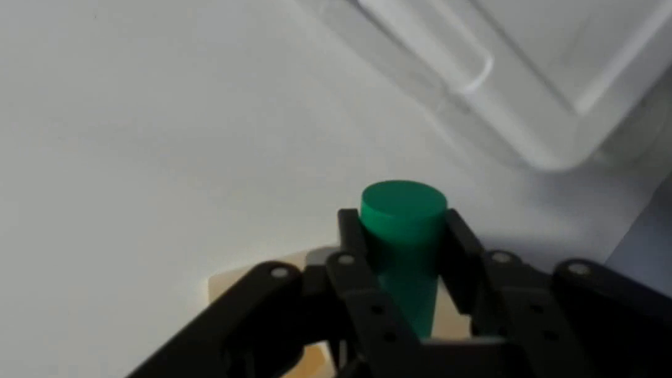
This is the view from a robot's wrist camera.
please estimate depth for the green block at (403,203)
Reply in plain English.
Around 15.8 cm.

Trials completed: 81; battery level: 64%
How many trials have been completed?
81 trials

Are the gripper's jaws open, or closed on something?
Closed on an object

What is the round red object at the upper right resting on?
The object at the upper right is white and angular, not round and red.

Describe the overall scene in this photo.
A black gripper holds a green cylindrical object above a pale surface. A flat beige item with a bit of orange lies partly hidden beneath the gripper, and a white plastic-looking object sits at the upper right.

